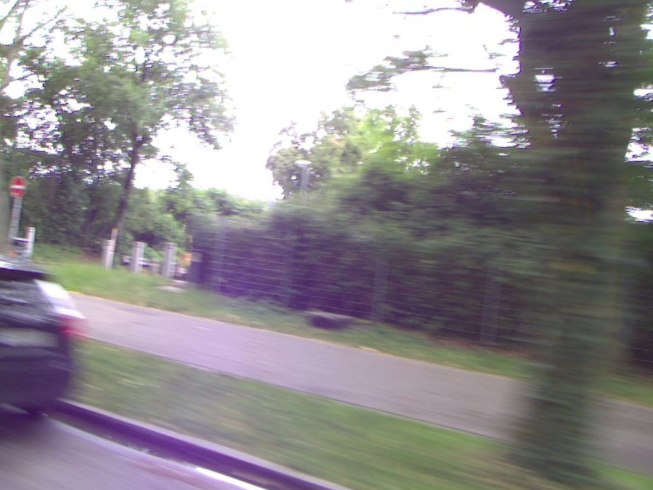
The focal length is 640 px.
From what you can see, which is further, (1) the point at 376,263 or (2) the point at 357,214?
(2) the point at 357,214

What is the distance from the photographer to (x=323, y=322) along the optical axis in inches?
555

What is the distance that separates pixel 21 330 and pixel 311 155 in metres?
41.1

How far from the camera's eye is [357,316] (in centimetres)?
1653

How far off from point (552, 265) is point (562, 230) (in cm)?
30

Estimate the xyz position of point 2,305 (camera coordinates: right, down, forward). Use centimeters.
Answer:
(-247, 44, 453)

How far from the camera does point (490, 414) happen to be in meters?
8.24

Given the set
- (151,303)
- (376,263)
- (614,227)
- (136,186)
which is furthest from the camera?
(136,186)

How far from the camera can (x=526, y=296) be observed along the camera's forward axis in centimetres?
1431

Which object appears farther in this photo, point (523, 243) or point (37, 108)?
point (37, 108)

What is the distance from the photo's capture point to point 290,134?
51.7 metres

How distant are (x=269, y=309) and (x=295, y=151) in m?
33.7

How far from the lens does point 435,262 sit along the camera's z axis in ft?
49.6

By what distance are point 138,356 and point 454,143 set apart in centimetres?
1217

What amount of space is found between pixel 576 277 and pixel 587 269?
10 cm

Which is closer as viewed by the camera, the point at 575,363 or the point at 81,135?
the point at 575,363

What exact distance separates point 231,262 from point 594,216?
1304 centimetres

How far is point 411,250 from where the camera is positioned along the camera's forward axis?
15.3 metres

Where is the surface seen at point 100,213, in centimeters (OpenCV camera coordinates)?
(-1130, -157, 3072)

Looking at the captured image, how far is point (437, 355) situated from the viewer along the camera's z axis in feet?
40.1

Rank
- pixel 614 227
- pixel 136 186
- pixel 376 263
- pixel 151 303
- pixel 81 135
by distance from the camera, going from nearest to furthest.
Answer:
pixel 614 227, pixel 151 303, pixel 376 263, pixel 81 135, pixel 136 186

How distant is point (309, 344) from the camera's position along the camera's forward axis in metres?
11.8

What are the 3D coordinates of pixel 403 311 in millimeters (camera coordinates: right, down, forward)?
(1797, 1549, 15727)
